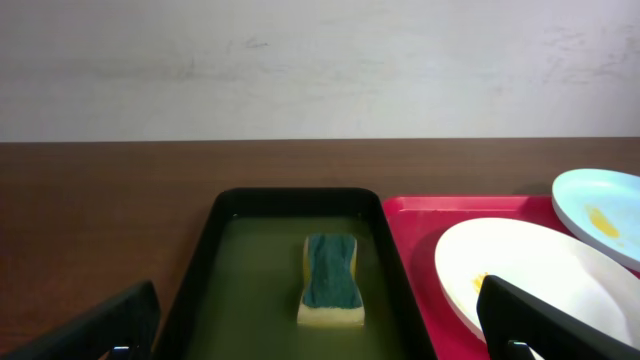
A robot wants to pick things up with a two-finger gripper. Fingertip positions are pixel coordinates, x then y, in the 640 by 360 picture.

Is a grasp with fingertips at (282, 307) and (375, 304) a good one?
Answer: Yes

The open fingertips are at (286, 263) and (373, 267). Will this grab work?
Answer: Yes

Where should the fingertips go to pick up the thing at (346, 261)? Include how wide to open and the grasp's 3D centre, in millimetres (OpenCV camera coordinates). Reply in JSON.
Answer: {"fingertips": [[291, 282], [364, 283]], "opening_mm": 69, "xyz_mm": [6, 96, 305]}

